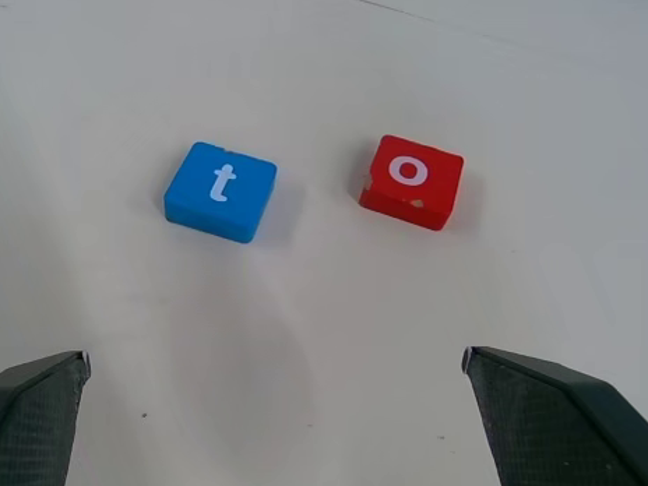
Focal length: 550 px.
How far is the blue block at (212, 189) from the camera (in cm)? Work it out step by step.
True span ≈ 3.2 cm
Edge pixels: (174, 178), (265, 205)
Span in the image = √((265 - 174)² + (205 - 178)²) = 95 px
Depth = focal length · true span / span in the image = 550 · 3.2 / 95 = 18.5 cm
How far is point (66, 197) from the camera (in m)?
0.19
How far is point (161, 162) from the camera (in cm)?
20.2
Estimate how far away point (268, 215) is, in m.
0.19
